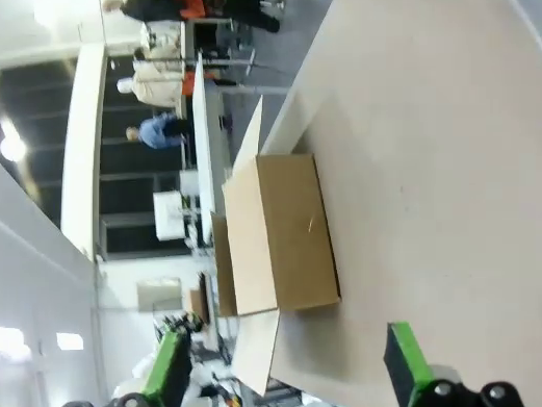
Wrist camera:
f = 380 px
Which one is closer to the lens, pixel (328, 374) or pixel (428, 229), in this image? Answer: Pixel (428, 229)
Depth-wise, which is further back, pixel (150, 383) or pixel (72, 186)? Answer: Pixel (72, 186)
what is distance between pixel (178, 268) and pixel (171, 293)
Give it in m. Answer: 0.43 m
